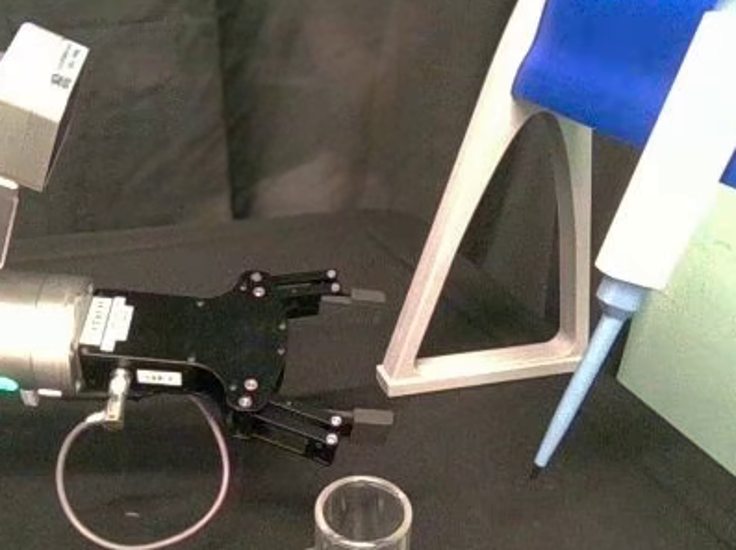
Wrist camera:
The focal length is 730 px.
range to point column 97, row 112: 0.682 m
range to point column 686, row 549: 0.398 m
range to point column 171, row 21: 0.667 m
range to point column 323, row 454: 0.332 m
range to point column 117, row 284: 0.639 m
